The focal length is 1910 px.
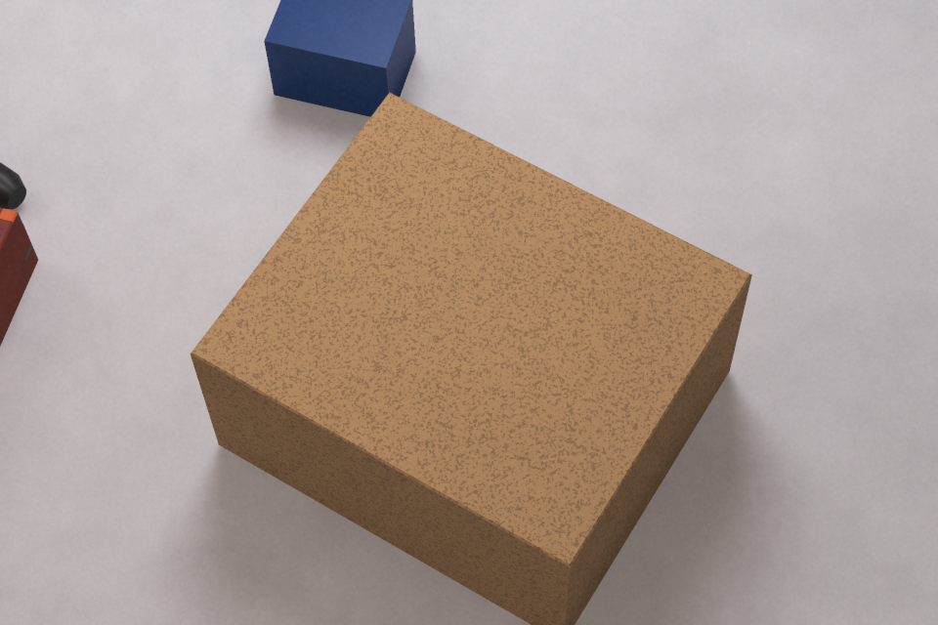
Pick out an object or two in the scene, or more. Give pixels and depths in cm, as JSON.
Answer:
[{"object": "box", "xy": [472, 360], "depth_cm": 75.2}]

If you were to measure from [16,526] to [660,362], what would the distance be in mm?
286

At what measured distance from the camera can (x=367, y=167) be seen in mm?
796

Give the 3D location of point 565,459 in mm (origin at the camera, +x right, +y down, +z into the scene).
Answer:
(37, 56, 732)

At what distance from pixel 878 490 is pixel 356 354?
0.778 feet

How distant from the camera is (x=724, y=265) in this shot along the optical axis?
771 mm

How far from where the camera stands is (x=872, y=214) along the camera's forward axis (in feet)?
2.90

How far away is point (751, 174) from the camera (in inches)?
35.27

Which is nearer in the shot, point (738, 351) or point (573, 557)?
point (573, 557)

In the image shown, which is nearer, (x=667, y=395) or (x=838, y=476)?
(x=667, y=395)

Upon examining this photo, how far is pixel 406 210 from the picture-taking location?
0.79 meters

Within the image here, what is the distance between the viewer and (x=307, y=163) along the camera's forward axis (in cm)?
90.3

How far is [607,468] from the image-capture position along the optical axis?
0.73 meters

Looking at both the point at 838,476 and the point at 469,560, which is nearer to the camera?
the point at 469,560

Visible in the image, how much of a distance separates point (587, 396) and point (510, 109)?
0.22m

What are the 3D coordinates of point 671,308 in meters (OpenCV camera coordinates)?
(0.081, -0.002, 0.762)

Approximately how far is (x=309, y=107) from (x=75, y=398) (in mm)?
183

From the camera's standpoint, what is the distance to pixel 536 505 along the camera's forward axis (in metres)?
0.72
